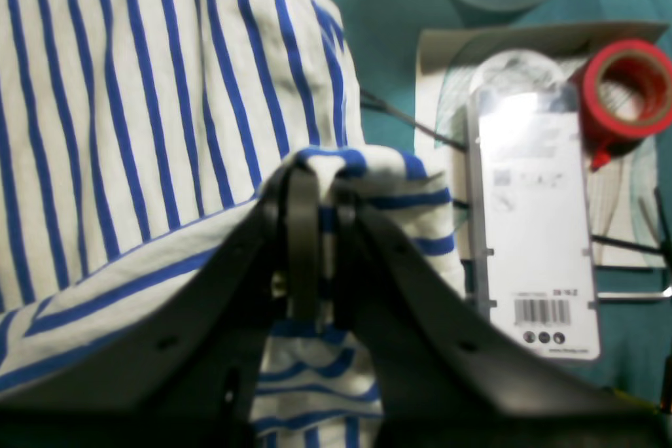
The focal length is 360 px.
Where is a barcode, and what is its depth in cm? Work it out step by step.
Location: (537, 311)
Edge pixels: (515, 312), (570, 312)
Size in the image = 570 - 515 = 55 px
Real size: about 2.3 cm
Depth = focal length * real size / size in the image = 360 * 2.3 / 55 = 15.1 cm
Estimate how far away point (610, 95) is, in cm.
18.1
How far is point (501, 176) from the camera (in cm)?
16.5
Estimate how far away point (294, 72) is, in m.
0.174
